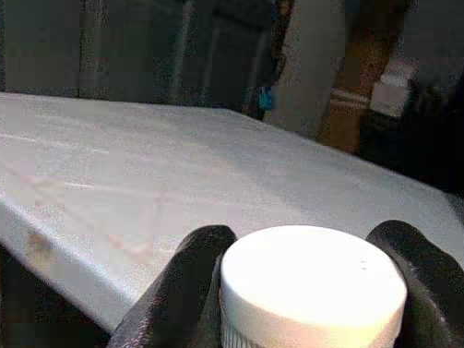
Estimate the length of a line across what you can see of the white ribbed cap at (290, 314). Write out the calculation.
True span ~ 3.2 cm
Opposite edges: (222, 314), (401, 314)
Span in the image = 401 - 222 = 179 px
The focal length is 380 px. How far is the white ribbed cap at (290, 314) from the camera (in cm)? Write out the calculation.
Depth = focal length * true span / span in the image = 380 * 3.2 / 179 = 6.8 cm
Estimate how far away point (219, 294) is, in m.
0.07
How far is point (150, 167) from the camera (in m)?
0.46
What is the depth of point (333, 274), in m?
0.07
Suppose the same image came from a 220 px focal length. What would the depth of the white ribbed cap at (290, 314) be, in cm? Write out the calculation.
Depth = focal length * true span / span in the image = 220 * 3.2 / 179 = 3.9 cm
